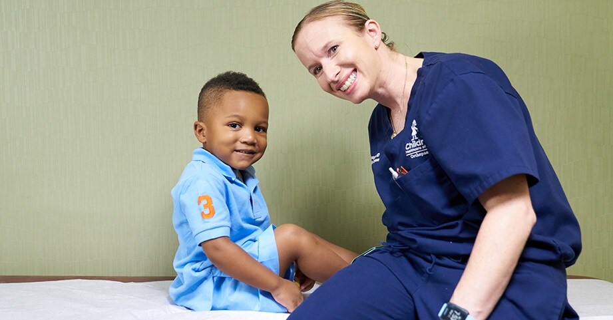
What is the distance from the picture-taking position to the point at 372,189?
6.05 ft

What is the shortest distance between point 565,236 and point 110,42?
1374 mm

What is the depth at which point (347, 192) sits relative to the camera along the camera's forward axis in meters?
1.83

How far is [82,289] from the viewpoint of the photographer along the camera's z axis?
150 centimetres

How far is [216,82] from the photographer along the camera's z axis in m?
1.50

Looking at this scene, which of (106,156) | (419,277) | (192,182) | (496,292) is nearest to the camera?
(496,292)

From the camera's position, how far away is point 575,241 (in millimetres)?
1016

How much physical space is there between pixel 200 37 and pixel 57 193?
2.10ft

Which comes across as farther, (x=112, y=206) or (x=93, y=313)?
(x=112, y=206)

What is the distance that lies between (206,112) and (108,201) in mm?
525

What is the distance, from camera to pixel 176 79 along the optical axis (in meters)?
1.79

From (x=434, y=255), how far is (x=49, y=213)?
4.09 feet

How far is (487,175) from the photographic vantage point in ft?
2.96

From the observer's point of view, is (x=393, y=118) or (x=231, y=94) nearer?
(x=393, y=118)

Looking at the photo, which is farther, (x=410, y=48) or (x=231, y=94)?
(x=410, y=48)

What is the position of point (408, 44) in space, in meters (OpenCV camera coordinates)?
(0.32, -0.36, 1.83)

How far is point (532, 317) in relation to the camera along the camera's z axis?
94 centimetres

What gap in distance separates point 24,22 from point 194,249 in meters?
0.94

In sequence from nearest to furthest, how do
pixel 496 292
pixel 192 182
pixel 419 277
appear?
pixel 496 292
pixel 419 277
pixel 192 182

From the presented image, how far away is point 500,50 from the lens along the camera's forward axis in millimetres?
1851

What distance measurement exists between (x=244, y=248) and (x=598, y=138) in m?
1.21

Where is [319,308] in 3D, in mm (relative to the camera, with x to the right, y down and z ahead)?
(22, 263, 1051)

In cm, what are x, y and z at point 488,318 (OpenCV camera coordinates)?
(29, 25, 93)
